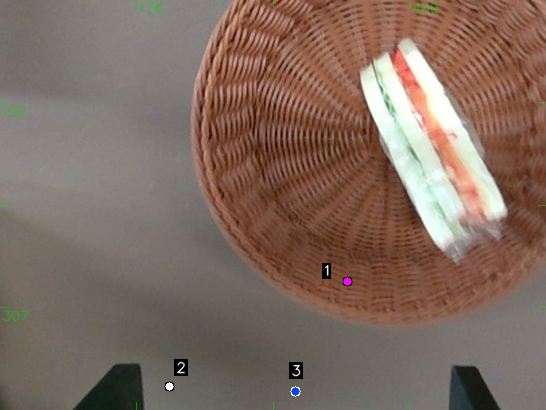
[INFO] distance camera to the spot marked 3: 51.8 cm
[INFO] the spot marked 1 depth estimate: 43.3 cm
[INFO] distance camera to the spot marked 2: 54.8 cm
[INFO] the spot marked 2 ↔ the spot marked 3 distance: 13.1 cm
